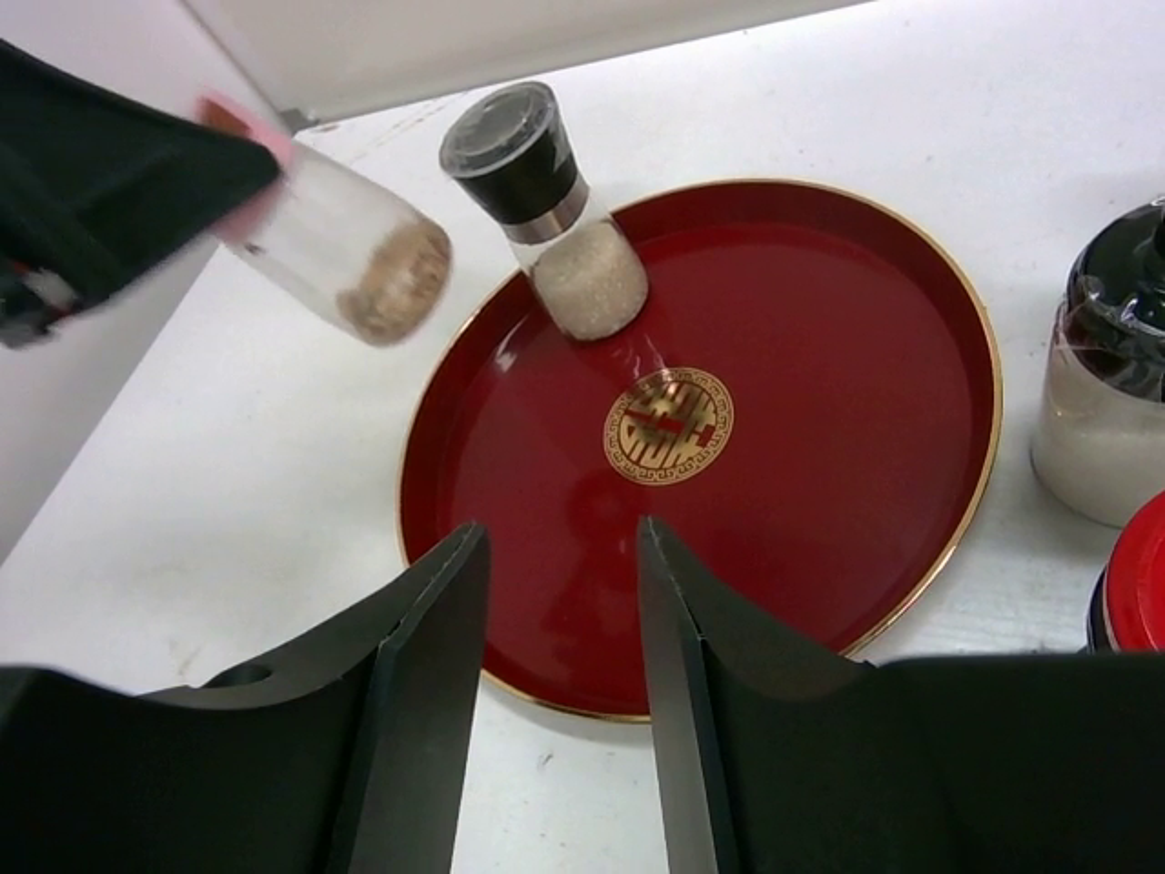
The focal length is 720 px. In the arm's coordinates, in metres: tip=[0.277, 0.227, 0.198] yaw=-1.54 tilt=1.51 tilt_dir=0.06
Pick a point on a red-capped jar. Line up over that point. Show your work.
Red-capped jar: pixel (1125, 614)
Going straight down, the gripper lands at: (764, 732)
Error right in the image ≈ 0.101 m
Error up in the image ≈ -0.017 m (measured in the arm's xy plane; from this camera angle, the point appears above the landing spot)
Image right, in the arm's axes = (cos(yaw), sin(yaw)) = (cos(-1.54), sin(-1.54)) = (0.031, -1.000)
Image up, in the arm's axes = (-sin(yaw), cos(yaw)) = (1.000, 0.031)
Move = error right × image right + error up × image up = 0.101 × (0.031, -1.000) + (-0.017) × (1.000, 0.031) = (-0.014, -0.102) m
Target = tip + move = (0.277, 0.227) + (-0.014, -0.102) = (0.263, 0.125) m
Distance to move = √((-0.014)² + (-0.102)²) = 0.103 m
Already lined up (within 0.02 m)? 0.103 ≥ 0.02, so no
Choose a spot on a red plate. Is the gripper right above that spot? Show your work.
Red plate: pixel (794, 405)
Going straight down, the gripper lands at: (764, 732)
Error right in the image ≈ 0.038 m
Error up in the image ≈ 0.146 m
Image right, in the arm's axes = (cos(yaw), sin(yaw)) = (cos(-1.54), sin(-1.54)) = (0.031, -1.000)
Image up, in the arm's axes = (-sin(yaw), cos(yaw)) = (1.000, 0.031)
Move = error right × image right + error up × image up = 0.038 × (0.031, -1.000) + 0.146 × (1.000, 0.031) = (0.147, -0.033) m
Target = tip + move = (0.277, 0.227) + (0.147, -0.033) = (0.424, 0.194) m
Distance to move = √(0.147² + (-0.033)²) = 0.151 m
Lined up (within 0.02 m)? 0.151 ≥ 0.02, so no
